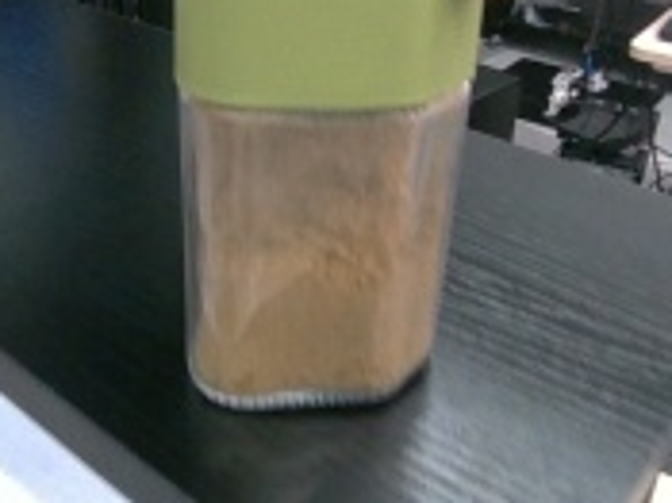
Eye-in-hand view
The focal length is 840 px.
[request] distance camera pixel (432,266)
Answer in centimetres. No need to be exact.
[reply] It's about 18 centimetres away.
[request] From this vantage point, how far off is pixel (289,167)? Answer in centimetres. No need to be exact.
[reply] Roughly 16 centimetres.
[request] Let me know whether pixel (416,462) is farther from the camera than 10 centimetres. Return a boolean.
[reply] true
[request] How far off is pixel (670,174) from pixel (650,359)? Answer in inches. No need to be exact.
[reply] They're about 81 inches apart.
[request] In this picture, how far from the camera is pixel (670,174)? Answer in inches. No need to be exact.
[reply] I'd estimate 83 inches.
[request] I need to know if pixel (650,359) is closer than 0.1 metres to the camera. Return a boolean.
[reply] false
